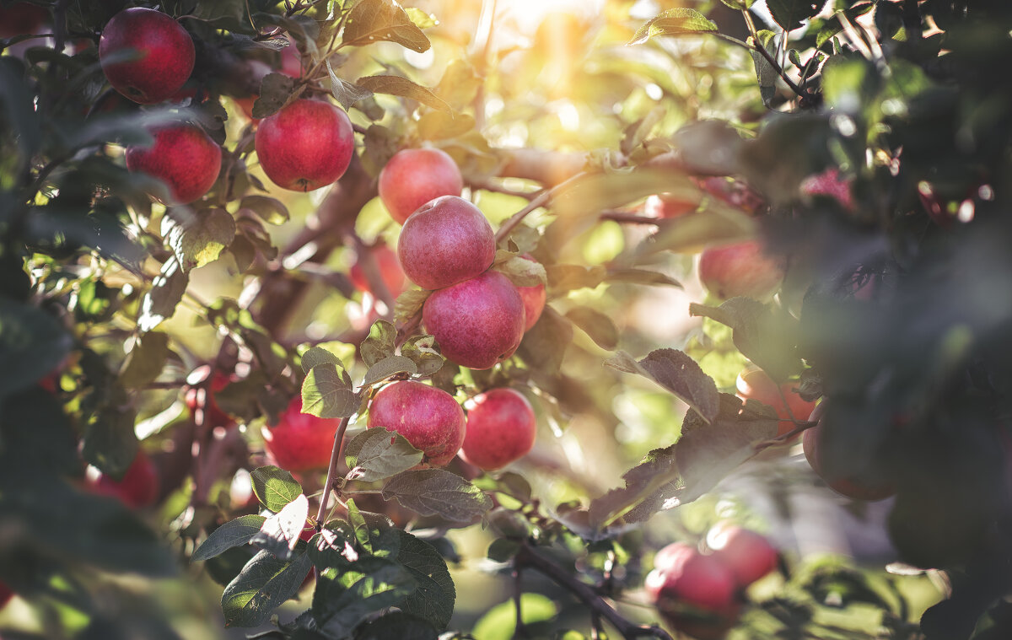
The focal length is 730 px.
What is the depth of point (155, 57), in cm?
52.8
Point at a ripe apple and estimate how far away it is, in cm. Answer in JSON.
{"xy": [476, 320], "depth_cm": 52.8}
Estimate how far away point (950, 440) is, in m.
0.368
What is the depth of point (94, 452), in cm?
67.0
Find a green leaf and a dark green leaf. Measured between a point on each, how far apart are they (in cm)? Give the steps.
Green leaf: pixel (674, 378), depth ≈ 50.9 cm
Dark green leaf: pixel (437, 494), depth ≈ 50.6 cm
Offset in the image plane ≈ 18.4 cm
Depth offset = 50.9 - 50.6 = 0.3 cm
Total distance = √(offset in the image plane² + depth offset²) = √(18.4² + 0.3²) = 18.4 cm
